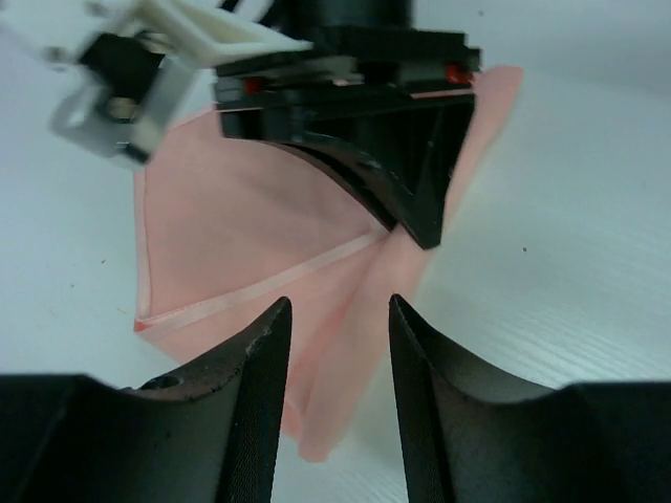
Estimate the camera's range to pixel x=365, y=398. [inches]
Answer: roughly 8.6 inches
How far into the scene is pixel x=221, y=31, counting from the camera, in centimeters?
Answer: roughly 11.6 centimeters
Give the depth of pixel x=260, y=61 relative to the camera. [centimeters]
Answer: roughly 13.2 centimeters
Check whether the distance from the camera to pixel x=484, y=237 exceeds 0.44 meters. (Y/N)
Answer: N
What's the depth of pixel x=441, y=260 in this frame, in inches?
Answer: roughly 9.3 inches
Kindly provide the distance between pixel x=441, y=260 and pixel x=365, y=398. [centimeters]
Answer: roughly 8.8 centimeters
